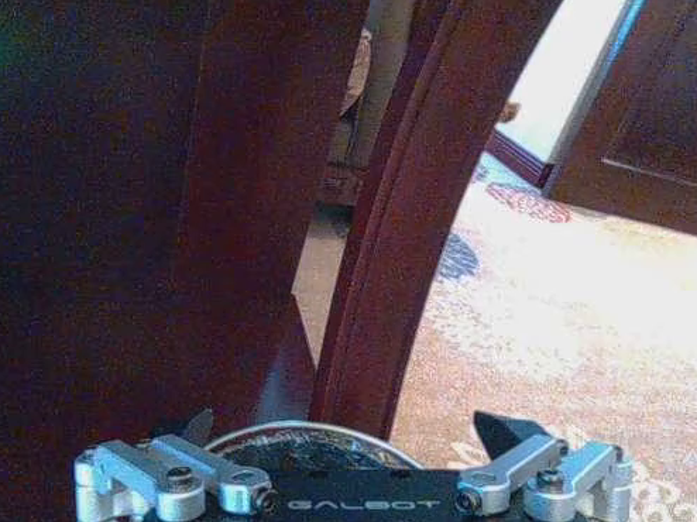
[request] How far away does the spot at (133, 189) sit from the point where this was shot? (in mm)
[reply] Close to 689 mm.
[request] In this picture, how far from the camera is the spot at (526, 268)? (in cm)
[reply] Approximately 139.4 cm.
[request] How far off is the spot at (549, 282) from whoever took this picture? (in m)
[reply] 1.355 m from the camera.
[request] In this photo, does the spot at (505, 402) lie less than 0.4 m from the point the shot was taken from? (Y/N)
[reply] N
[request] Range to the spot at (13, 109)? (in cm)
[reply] Somewhere near 60.5 cm.
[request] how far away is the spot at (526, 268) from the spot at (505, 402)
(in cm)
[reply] It's about 57.2 cm.
